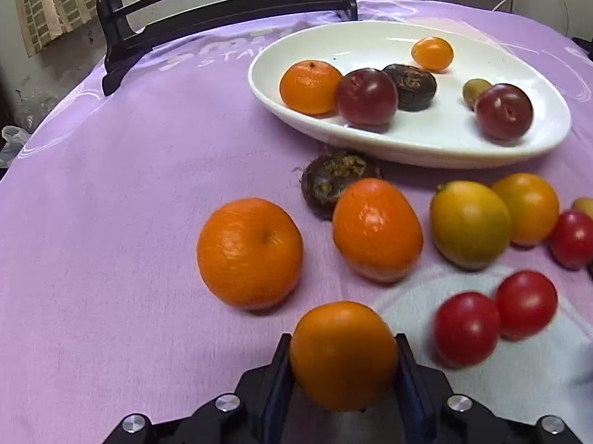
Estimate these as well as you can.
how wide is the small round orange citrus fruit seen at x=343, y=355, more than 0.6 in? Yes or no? Yes
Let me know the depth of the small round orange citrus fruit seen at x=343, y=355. 9.3 cm
